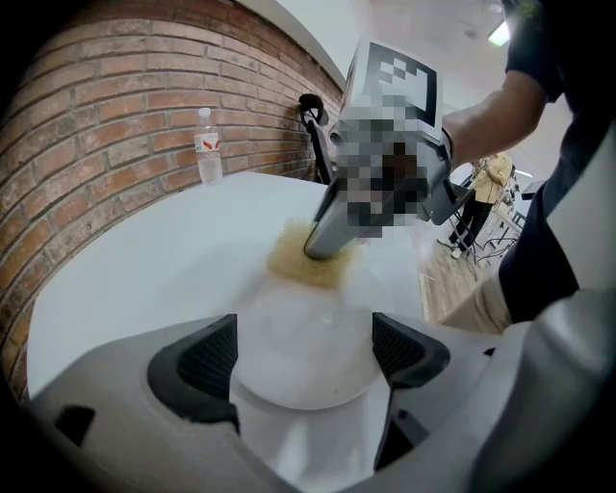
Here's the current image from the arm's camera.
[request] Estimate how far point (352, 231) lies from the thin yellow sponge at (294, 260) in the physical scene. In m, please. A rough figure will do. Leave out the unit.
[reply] 0.07
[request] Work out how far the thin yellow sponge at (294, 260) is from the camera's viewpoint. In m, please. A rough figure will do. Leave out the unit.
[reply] 0.15
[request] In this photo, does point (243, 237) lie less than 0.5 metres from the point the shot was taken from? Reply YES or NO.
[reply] YES.
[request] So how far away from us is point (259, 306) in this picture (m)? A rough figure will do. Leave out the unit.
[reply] 0.12
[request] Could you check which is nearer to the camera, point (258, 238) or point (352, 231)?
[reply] point (352, 231)
